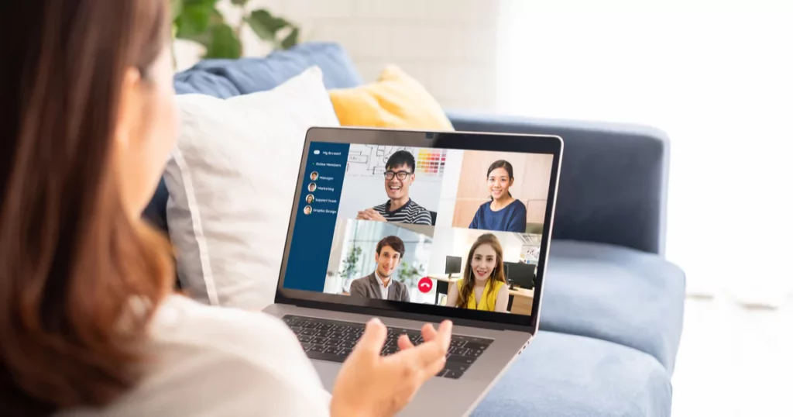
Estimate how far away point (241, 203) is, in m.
1.155
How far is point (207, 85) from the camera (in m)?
1.489
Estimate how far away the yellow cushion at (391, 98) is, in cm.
178.4
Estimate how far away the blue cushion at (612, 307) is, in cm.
163.4
